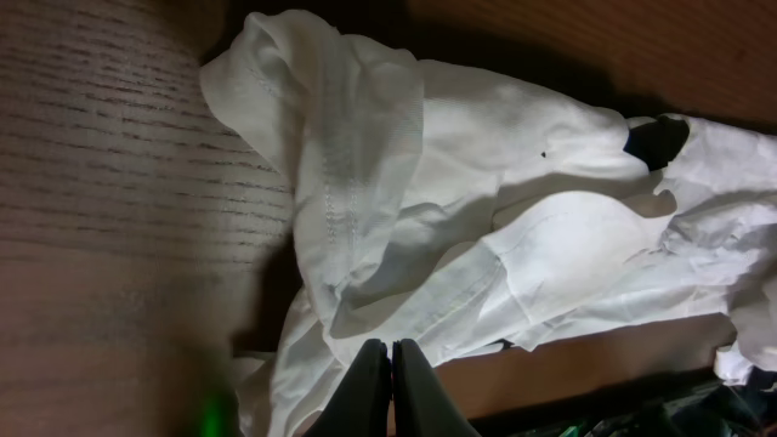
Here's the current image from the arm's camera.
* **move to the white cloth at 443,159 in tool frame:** 1.9 centimeters to the right, 3.0 centimeters up and 6.3 centimeters forward
